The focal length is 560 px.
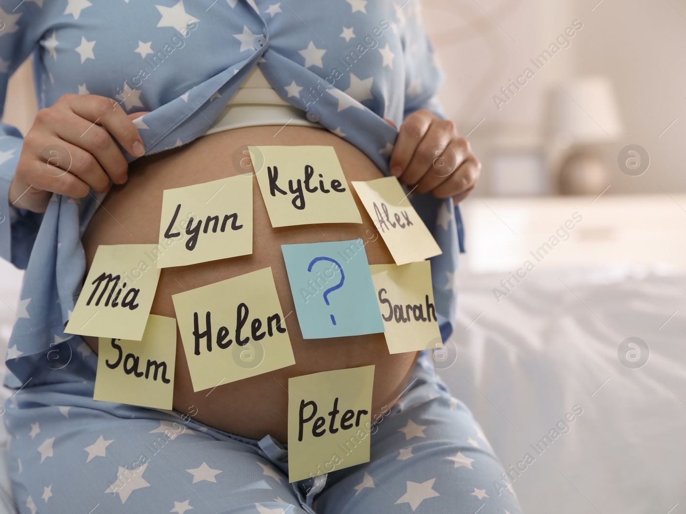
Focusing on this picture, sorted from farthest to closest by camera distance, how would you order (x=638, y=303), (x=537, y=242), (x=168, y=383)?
(x=537, y=242) > (x=638, y=303) > (x=168, y=383)

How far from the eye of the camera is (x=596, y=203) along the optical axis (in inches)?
100.0

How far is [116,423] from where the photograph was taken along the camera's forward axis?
0.55 m

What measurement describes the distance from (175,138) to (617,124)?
8.50ft

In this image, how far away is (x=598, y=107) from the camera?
2608 mm

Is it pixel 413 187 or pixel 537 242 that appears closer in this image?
pixel 413 187

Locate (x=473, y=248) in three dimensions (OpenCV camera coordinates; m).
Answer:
(0.61, -0.04, 2.63)

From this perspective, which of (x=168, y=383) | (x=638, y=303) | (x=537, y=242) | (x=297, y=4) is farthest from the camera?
(x=537, y=242)

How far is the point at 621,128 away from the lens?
2.85 m

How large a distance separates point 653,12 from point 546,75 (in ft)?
1.76

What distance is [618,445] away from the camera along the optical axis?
0.75 m

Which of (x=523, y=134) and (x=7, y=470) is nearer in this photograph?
(x=7, y=470)

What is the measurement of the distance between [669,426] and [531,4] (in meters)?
2.55

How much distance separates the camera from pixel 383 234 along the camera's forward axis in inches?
23.5

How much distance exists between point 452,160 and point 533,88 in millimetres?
2465

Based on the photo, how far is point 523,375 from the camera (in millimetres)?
931

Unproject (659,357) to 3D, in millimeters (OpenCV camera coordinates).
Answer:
(532, 169, 941)

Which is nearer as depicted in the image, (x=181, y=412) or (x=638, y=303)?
(x=181, y=412)

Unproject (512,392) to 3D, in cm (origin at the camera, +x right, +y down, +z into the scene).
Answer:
(27, 21, 89)

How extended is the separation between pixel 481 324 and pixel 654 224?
1.77 m

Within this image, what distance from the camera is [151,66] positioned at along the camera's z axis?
601mm

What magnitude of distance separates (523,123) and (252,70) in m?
2.54

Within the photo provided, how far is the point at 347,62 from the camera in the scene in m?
0.66
